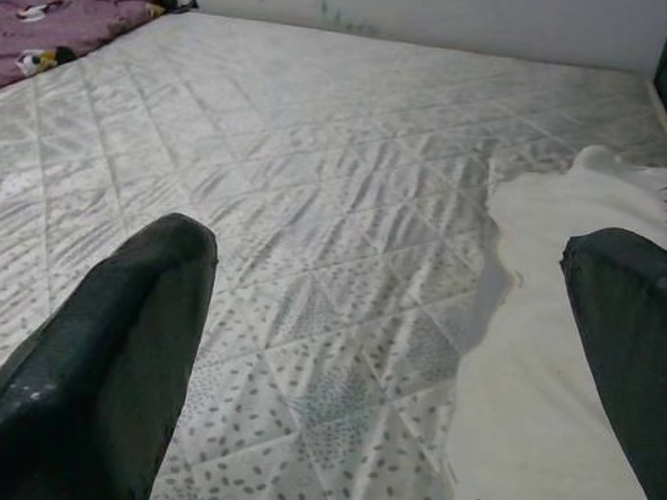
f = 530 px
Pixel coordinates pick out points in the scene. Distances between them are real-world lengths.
Q: Measure how far the point at (46, 17) and the point at (335, 221) are from each other.
A: About 109.0 centimetres, straight-line.
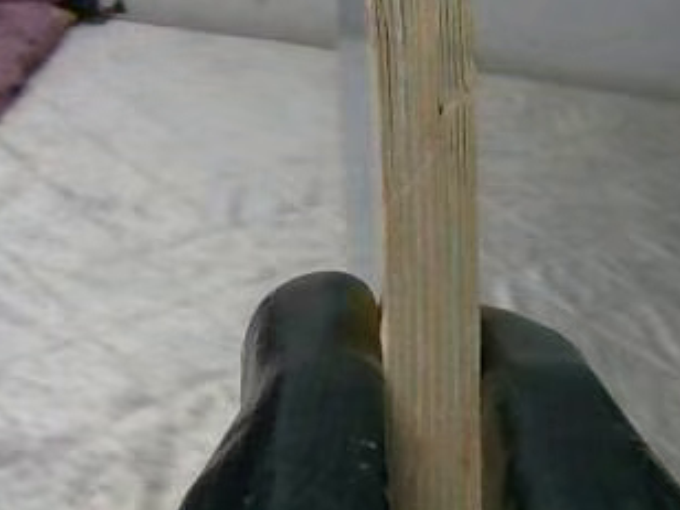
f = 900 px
Q: Measure how far the point at (164, 460) and the point at (568, 363) are from each other.
A: About 54.9 centimetres, straight-line.
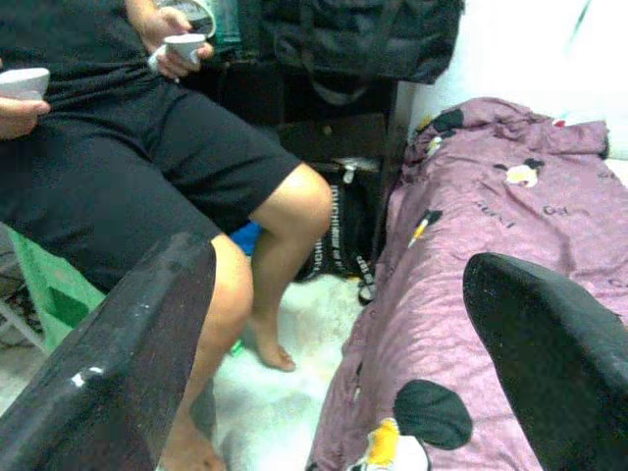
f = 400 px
Q: Measure how far the point at (68, 160) and the point at (112, 304) are from each other.
A: About 52.8 centimetres, straight-line.
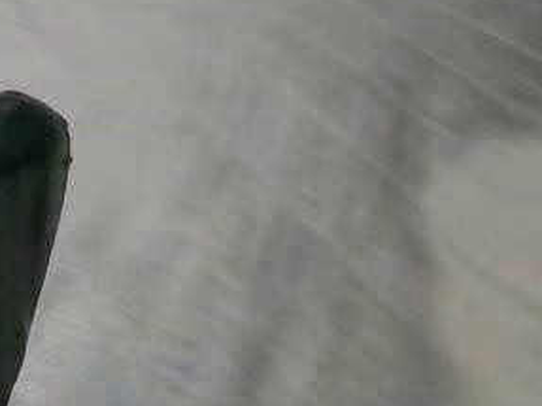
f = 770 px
Q: Measure how far the point at (363, 184) and the point at (180, 114) are from each other.
A: About 20.5 centimetres, straight-line.
